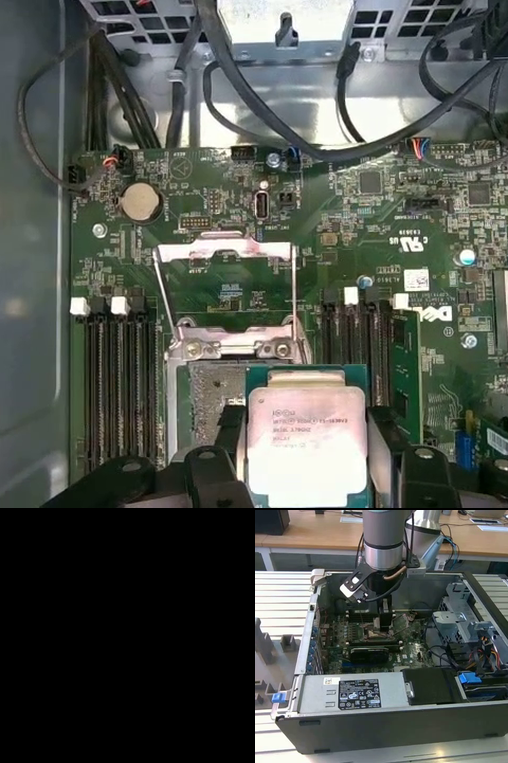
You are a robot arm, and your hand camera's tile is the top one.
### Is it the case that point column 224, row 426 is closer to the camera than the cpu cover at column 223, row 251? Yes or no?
Yes

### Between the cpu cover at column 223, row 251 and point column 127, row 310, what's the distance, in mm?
57mm

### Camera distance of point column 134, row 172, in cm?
23.3cm

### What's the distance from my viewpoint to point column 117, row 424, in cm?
22.1cm

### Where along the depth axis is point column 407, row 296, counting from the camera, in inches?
8.5in

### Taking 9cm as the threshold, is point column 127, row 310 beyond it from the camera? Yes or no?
Yes

